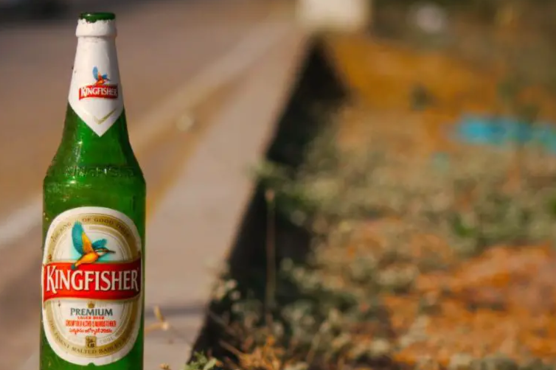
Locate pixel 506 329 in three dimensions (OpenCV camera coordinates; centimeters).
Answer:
(101, 64, 545)

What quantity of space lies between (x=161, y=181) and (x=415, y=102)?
5284mm

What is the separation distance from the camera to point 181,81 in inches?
510

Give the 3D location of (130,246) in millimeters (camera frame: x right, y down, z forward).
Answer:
(-353, 148, 2983)

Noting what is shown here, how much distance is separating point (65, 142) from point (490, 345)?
2.66 m

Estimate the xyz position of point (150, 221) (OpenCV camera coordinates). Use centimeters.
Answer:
(-58, 17, 571)

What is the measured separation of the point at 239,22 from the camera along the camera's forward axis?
71.5 feet

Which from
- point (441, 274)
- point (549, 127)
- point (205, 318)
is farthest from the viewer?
point (549, 127)

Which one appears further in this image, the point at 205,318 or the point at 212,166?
the point at 212,166

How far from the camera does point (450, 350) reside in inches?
199

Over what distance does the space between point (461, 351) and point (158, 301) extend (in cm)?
146

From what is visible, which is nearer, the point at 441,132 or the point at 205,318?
the point at 205,318

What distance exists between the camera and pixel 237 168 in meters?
6.79

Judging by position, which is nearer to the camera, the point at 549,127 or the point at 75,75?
the point at 75,75

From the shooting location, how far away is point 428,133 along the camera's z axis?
429 inches

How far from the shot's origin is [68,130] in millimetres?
3066

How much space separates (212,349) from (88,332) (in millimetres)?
1162

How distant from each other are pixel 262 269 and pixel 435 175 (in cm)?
275

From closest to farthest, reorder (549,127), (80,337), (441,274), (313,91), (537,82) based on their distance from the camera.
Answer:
(80,337)
(441,274)
(549,127)
(313,91)
(537,82)

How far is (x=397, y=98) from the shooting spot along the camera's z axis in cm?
1329

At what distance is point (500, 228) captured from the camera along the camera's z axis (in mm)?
6972

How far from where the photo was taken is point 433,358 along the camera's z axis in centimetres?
490

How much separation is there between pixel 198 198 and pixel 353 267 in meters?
0.84
